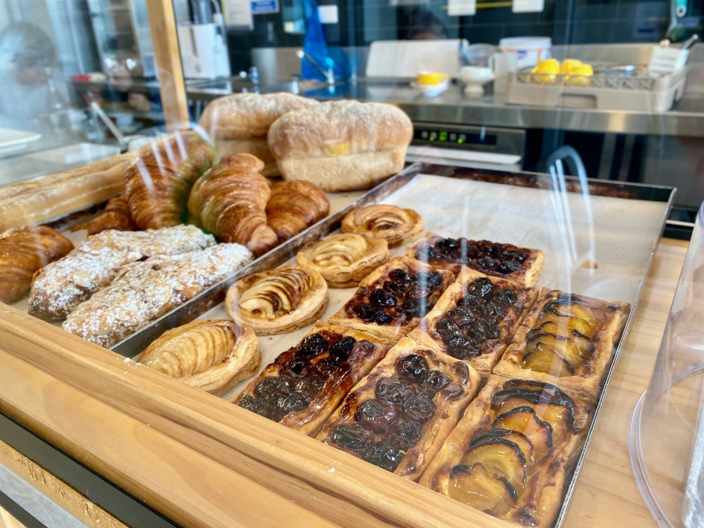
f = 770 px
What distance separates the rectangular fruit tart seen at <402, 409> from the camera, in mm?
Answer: 492 mm from the camera.
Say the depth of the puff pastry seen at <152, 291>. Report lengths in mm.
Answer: It's roughly 647 mm from the lens.
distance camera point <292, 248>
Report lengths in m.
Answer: It's about 0.741 m away.
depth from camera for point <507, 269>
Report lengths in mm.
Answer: 670 mm.
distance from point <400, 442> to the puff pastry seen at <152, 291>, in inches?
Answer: Somewhere around 10.9 in.
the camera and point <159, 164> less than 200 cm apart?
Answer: Yes.
